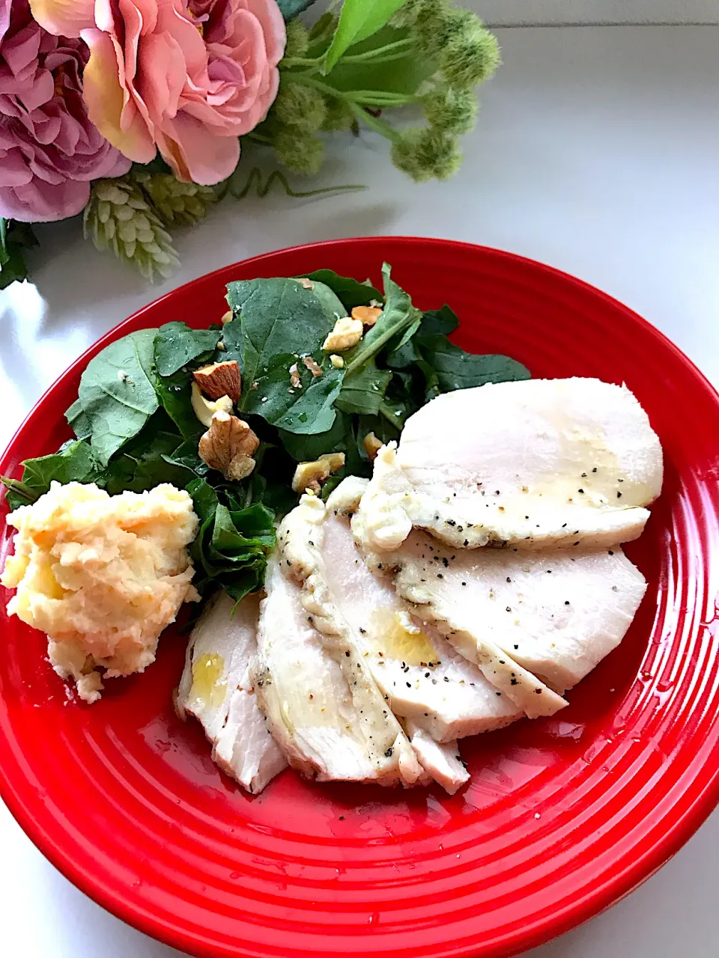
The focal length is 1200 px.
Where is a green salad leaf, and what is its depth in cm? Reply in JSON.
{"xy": [281, 352], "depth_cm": 41.8}
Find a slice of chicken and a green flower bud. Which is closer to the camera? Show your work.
Slice of chicken: pixel (520, 468), depth ≈ 39.8 cm
Green flower bud: pixel (427, 153), depth ≈ 47.4 cm
Depths: 39.8 < 47.4
Closer: slice of chicken
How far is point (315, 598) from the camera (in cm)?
38.3
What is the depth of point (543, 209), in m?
0.51
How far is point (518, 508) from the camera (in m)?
0.39
